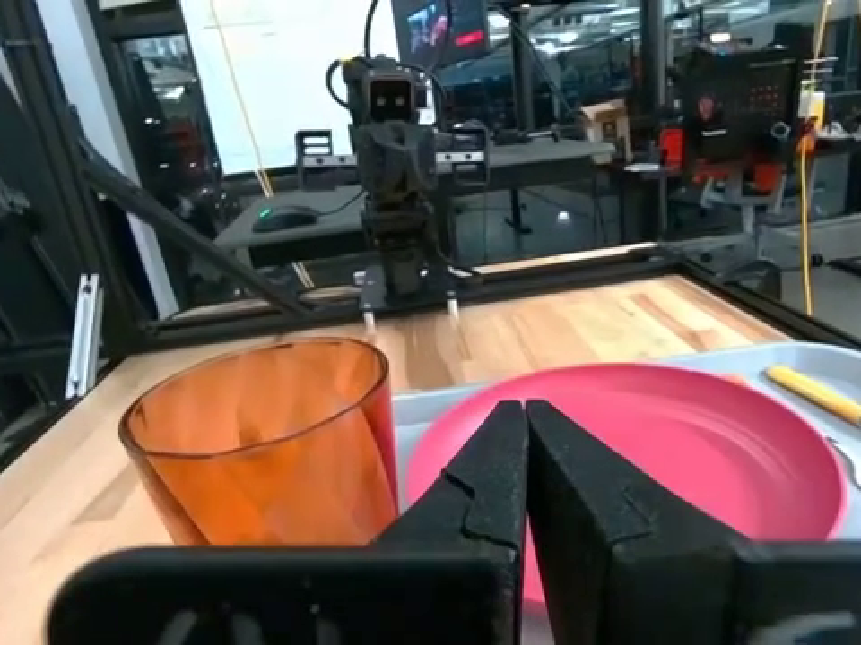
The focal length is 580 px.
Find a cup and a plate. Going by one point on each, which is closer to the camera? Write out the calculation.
Cup: pixel (273, 466), depth: about 16.7 cm
Plate: pixel (711, 438), depth: about 40.1 cm
Compare the depths: 16.7 < 40.1
Answer: cup
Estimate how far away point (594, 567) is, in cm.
6.4
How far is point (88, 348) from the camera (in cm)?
64.2
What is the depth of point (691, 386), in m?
0.44
